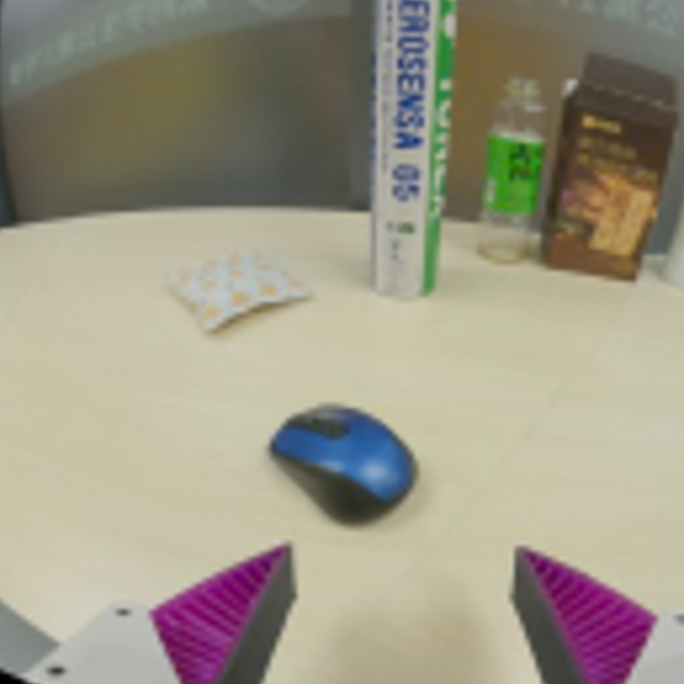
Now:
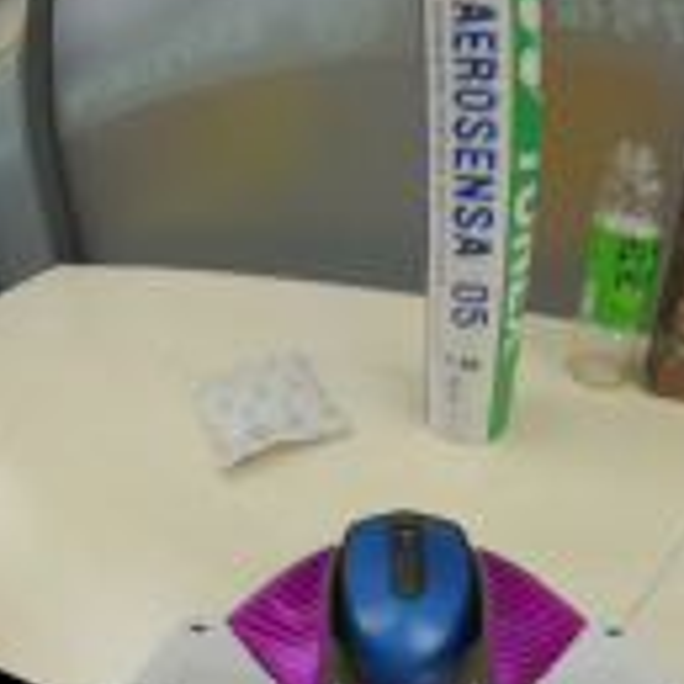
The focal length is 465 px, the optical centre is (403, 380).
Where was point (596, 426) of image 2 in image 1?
[504, 285]
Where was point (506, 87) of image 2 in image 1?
[434, 37]
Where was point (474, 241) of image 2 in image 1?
[410, 136]
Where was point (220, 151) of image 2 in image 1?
[160, 104]
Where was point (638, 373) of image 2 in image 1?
[535, 254]
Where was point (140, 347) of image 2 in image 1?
[106, 268]
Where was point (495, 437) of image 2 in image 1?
[427, 294]
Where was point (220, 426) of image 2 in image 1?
[206, 299]
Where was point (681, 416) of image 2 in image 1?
[572, 280]
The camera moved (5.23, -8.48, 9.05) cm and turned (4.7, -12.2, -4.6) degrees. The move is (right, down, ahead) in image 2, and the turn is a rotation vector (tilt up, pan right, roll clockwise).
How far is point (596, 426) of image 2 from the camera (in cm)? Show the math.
Match in image 1: (504, 285)
Lens distortion: too large to triangulate
Estimated depth ≈ 34.9 cm
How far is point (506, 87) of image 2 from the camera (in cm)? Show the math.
Match in image 1: (434, 37)
Lens distortion: too large to triangulate
Estimated depth ≈ 20.0 cm
